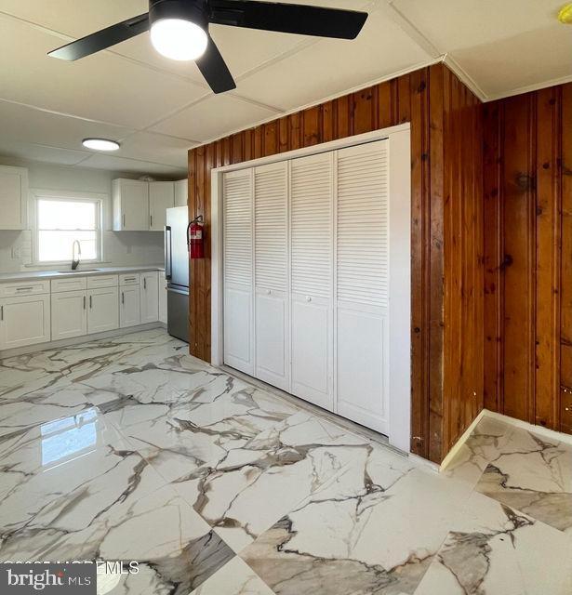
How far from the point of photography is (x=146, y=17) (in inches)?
53.5

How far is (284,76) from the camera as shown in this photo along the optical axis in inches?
93.7

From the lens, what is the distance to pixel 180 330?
515 centimetres

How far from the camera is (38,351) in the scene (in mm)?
4664

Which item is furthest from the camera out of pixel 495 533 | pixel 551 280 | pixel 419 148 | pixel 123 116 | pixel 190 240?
pixel 190 240

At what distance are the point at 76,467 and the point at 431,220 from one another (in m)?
2.61

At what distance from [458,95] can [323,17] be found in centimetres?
141

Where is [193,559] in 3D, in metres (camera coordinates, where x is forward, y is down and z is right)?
(1.65, 1.15, -0.40)

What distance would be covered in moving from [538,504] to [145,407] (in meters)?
2.77

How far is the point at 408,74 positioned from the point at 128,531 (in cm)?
291

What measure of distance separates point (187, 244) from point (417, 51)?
3.05m

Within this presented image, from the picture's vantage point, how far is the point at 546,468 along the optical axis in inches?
91.4

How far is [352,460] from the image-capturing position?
2.38m

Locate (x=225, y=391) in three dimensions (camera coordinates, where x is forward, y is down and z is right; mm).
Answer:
(3471, 874, -560)

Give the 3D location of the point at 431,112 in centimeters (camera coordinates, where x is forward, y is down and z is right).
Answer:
(218, -107, 84)

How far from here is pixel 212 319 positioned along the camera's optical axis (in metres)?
4.10

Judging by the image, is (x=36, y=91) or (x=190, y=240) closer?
(x=36, y=91)

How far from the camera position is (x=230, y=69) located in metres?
2.28

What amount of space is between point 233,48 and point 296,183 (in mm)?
1185

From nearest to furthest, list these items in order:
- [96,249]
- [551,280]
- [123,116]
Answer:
[551,280] < [123,116] < [96,249]

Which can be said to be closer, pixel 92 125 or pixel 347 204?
pixel 347 204

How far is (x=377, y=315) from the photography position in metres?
2.60

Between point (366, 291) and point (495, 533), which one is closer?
point (495, 533)
